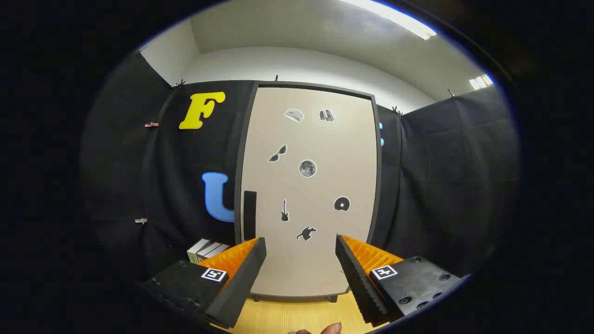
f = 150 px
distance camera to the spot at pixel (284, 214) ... 14 inches
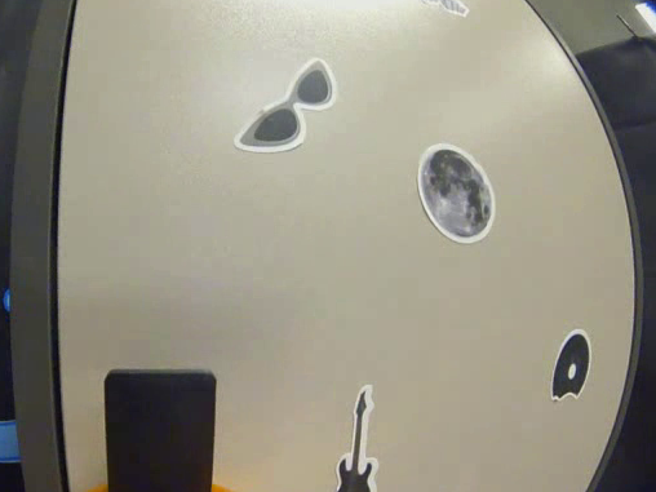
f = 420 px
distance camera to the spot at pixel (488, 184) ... 8 inches
